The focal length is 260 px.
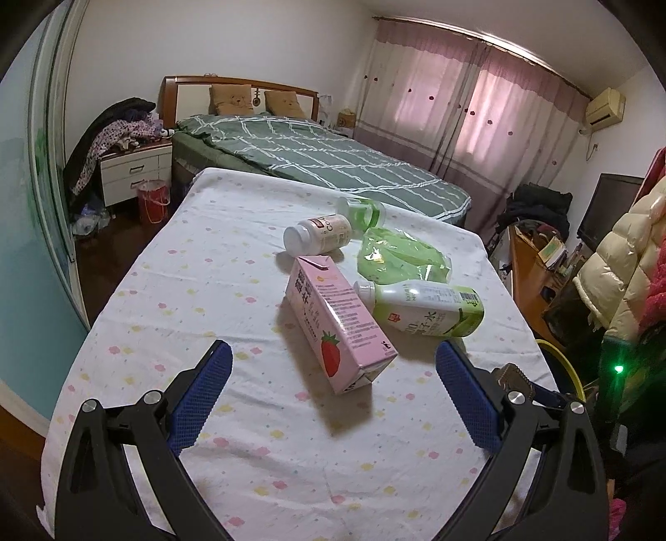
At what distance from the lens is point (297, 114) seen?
2.403 metres

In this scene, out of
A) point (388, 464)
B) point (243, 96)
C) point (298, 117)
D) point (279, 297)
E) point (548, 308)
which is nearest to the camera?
point (388, 464)

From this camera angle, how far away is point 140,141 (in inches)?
50.12

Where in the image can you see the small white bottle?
(318, 239)

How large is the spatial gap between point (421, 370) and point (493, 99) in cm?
335.7

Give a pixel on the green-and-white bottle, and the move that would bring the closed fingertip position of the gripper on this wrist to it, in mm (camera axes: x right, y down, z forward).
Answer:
(424, 308), offset (96, 0, 116)

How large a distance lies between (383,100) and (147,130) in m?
2.895

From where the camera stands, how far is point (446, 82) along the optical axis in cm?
227.1

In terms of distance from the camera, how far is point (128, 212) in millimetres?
1499

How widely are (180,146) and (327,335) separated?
1.971m

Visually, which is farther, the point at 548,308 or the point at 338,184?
the point at 338,184

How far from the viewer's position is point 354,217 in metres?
0.411

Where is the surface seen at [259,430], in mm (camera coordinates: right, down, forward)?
(-52, 115, 158)

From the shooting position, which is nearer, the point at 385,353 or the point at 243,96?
the point at 385,353

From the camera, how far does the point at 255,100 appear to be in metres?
2.087

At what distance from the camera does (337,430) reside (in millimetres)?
174

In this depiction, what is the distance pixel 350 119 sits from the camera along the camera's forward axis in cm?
318.3

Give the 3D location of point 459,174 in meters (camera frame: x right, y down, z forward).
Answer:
(1.570, -1.206, 2.650)

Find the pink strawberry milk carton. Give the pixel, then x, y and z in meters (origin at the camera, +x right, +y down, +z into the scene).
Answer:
(339, 329), at (0.007, 0.041, 0.188)

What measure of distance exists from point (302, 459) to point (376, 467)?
5.8 cm
